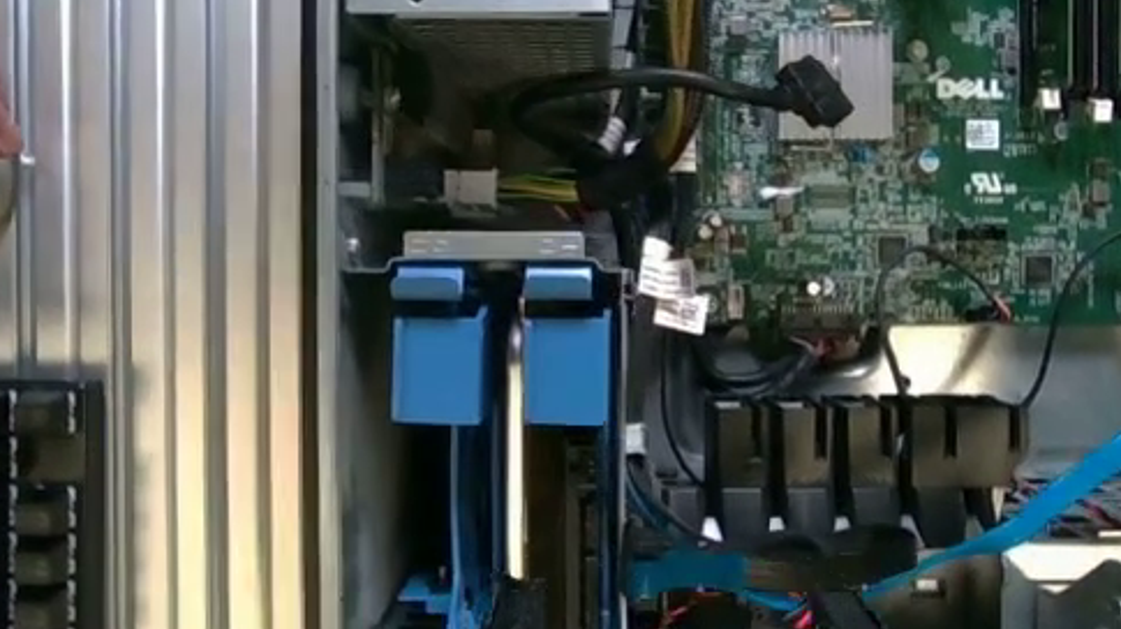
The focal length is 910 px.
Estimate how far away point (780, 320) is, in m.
0.36
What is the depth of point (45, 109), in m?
0.39
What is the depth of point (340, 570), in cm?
21.7
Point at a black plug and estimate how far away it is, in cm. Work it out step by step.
Pixel: (817, 98)
Edges: (785, 65), (840, 120)
Span in the image = √((840 − 785)² + (120 − 65)²) = 78 px
Actual span ≈ 2.6 cm
Depth = focal length × actual span / span in the image = 910 × 2.6 / 78 = 30.3 cm
